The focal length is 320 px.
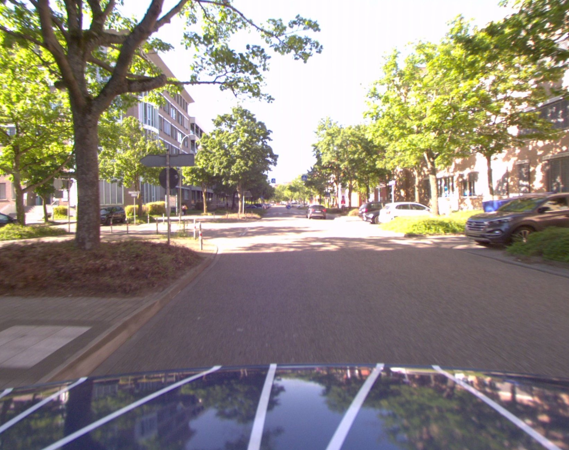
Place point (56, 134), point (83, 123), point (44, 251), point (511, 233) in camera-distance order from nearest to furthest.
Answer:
point (83, 123)
point (44, 251)
point (511, 233)
point (56, 134)

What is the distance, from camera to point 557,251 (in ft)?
24.7

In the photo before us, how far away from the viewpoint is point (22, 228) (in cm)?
1525

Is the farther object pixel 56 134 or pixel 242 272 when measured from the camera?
pixel 56 134

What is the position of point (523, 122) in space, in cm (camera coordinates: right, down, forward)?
(1534, -660, 2059)

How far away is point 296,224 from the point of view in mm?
24937

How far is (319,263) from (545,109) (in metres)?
22.8

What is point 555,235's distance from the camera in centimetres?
804

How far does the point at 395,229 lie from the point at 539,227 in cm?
698

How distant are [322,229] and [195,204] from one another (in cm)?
5128

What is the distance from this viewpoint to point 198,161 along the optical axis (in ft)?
120

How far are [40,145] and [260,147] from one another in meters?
21.8

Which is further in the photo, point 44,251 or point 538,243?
point 538,243

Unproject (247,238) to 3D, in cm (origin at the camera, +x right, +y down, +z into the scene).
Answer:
(-183, 61, 1507)

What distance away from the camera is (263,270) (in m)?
8.11

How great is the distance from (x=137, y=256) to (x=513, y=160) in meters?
27.9

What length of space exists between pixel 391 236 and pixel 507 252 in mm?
6086

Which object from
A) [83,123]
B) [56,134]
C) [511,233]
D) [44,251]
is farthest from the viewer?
[56,134]

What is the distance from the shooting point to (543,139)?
60.5ft

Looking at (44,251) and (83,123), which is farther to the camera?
(44,251)

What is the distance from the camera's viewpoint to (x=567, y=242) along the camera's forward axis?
7.61 metres

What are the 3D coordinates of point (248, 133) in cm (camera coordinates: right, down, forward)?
(-393, -968, 3279)

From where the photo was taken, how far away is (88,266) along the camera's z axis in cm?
618
